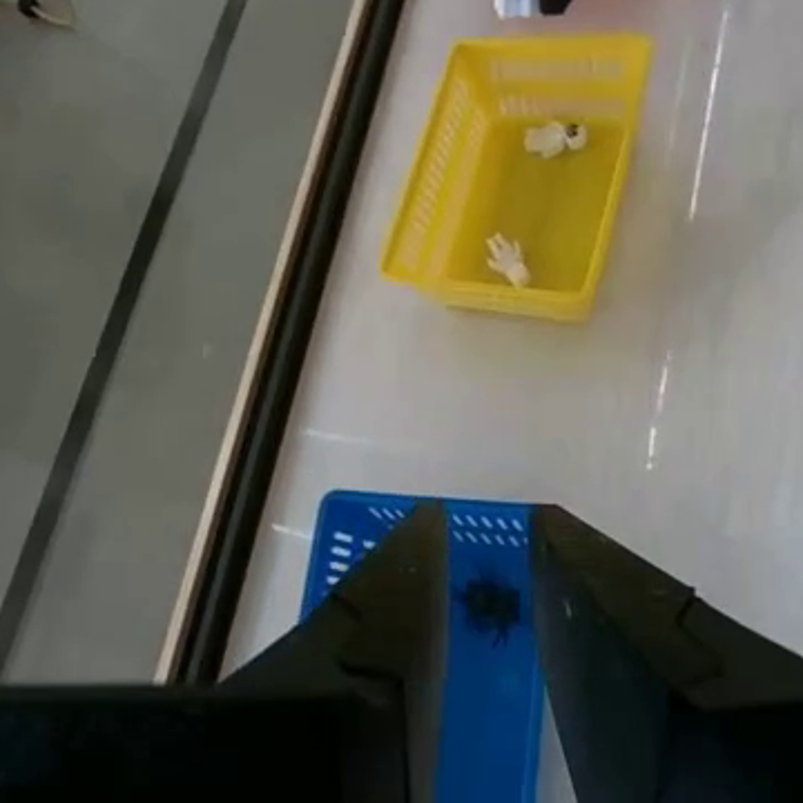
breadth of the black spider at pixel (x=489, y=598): 3.1 cm.
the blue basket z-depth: 33.4 cm.
